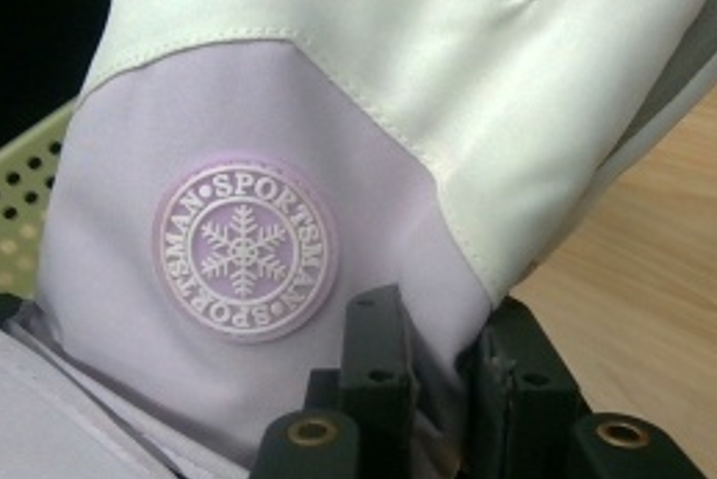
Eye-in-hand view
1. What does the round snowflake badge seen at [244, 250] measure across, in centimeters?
It's about 2.7 cm across.
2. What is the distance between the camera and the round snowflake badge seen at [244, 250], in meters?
The round snowflake badge seen at [244, 250] sits about 0.095 m away.
